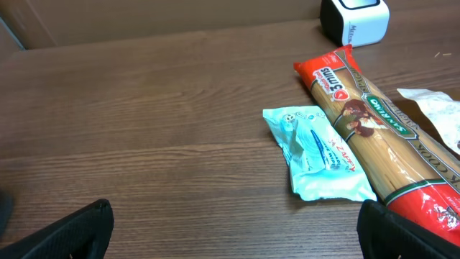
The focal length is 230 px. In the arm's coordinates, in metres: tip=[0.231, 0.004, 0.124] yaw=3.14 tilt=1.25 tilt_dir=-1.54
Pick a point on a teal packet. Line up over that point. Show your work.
Teal packet: pixel (328, 175)
Going straight down, the gripper lands: below the picture
Gap right in the picture ~ 0.090 m
Gap up in the picture ~ 0.092 m
Picture right, in the arm's axes = (cos(yaw), sin(yaw)) = (cos(3.14), sin(3.14)) = (-1.000, 0.002)
Picture up, in the arm's axes = (-sin(yaw), cos(yaw)) = (-0.002, -1.000)
Move = gap right * picture right + gap up * picture up = 0.090 * (-1.000, 0.002) + 0.092 * (-0.002, -1.000) = (-0.090, -0.092) m
New position = tip + move = (0.231, 0.004) + (-0.090, -0.092) = (0.141, -0.088) m
Distance to move = sqrt((-0.090)**2 + (-0.092)**2) = 0.129 m
Lined up before the move (within 0.02 m)? 0.129 >= 0.02, so no
